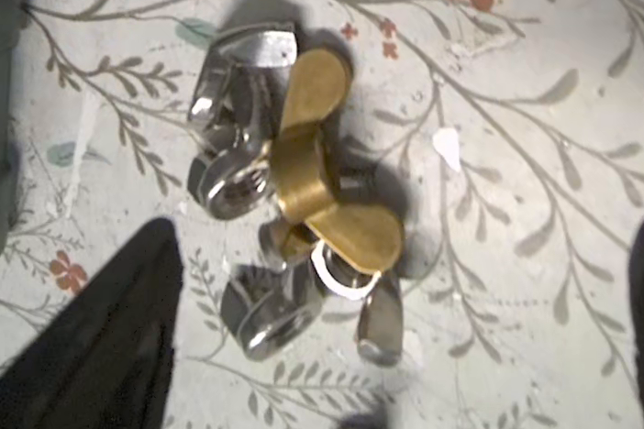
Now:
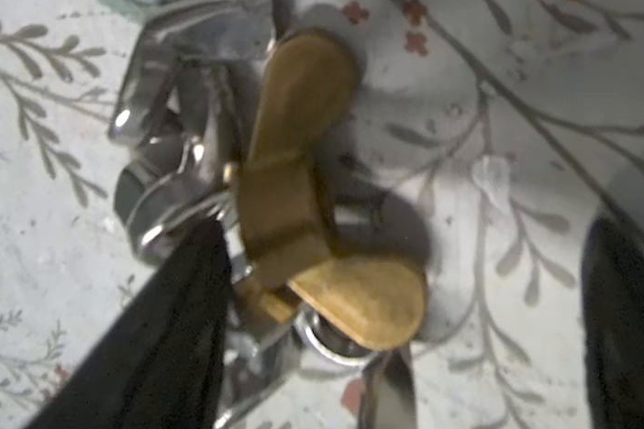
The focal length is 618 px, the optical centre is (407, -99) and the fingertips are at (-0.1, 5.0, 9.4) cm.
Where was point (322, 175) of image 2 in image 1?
[331, 151]
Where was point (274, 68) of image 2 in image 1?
[296, 71]
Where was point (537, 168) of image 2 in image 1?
[475, 134]
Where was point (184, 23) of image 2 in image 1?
[238, 41]
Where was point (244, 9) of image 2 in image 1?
[276, 31]
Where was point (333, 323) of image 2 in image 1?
[338, 254]
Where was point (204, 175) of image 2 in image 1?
[250, 148]
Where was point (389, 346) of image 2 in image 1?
[380, 273]
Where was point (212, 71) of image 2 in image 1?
[255, 76]
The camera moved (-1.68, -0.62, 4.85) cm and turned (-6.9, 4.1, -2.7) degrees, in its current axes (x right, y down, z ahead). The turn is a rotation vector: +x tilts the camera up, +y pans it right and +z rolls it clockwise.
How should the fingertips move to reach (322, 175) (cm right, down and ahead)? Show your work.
Same point in image 1: (331, 151)
Lens distortion: small
With the camera's turn undone = (331, 151) rotated by (6.9, -4.1, 2.7) degrees = (280, 66)
Disparity in y = 66 − 175 = -109 px
Pixels from centre = 66 − (-99) = 165 px
Depth = (focal length × move down − pixels from centre × move ahead) ÷ disparity = (618 × (-0.62) − 165 × 4.85) ÷ (-109) = (-383.16 − 800.25) ÷ (-109) = -1183.41 ÷ (-109) = 10.9 cm
Right of the camera ≈ -1.5 cm
Down from the camera ≈ 4.5 cm
Offset = (right, down, depth) − fingertips = (-1.5, 4.5, 10.9) − (-0.1, 5.0, 9.4) = (-1.4, -0.5, 1.5) cm
Between the fingers? maybe
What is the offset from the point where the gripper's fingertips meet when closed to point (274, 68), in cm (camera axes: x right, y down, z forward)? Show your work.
Same point in image 1: (296, 71)
Lens distortion: small
With the camera's turn undone = (296, 71) rotated by (6.9, -4.1, 2.7) degrees = (247, -11)
Disparity in y = -11 − 68 = -79 px
Pixels from centre = -11 − (-99) = 88 px
Depth = (focal length × move down − pixels from centre × move ahead) ÷ disparity = (618 × (-0.62) − 88 × 4.85) ÷ (-79) = (-383.16 − 426.8) ÷ (-79) = -809.96 ÷ (-79) = 10.3 cm
Right of the camera ≈ -2.2 cm
Down from the camera ≈ 2.6 cm
Offset = (right, down, depth) − fingertips = (-2.2, 2.6, 10.3) − (-0.1, 5.0, 9.4) = (-2.1, -2.4, 0.9) cm
Between the fingers? no
